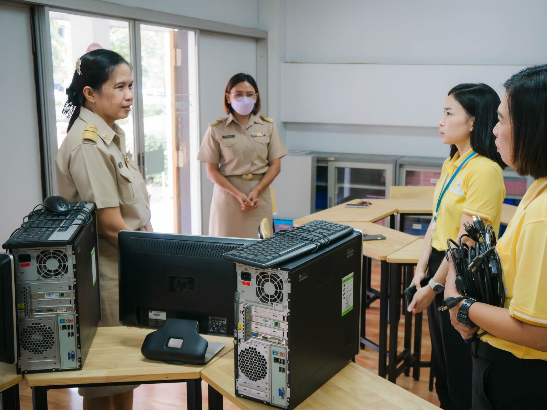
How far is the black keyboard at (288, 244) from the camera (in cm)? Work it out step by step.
Endpoints: (223, 257), (352, 229)
True size ≈ 34.1 cm
Size in the image = √((352 − 223)² + (257 − 229)²) = 132 px
Focal length ≈ 490 px
Depth = focal length × true size ÷ size in the image = 490 × 34.1 ÷ 132 = 126.6 cm
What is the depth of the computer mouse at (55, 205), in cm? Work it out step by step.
Endpoints: (43, 204), (69, 204)
True size ≈ 8.3 cm
Size in the image = 69 − 43 = 26 px
Depth = focal length × true size ÷ size in the image = 490 × 8.3 ÷ 26 = 156.4 cm
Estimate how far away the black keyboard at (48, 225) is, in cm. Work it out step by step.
Endpoints: (3, 247), (95, 206)
True size ≈ 29.3 cm
Size in the image = √((95 − 3)² + (247 − 206)²) = 101 px
Depth = focal length × true size ÷ size in the image = 490 × 29.3 ÷ 101 = 142.1 cm
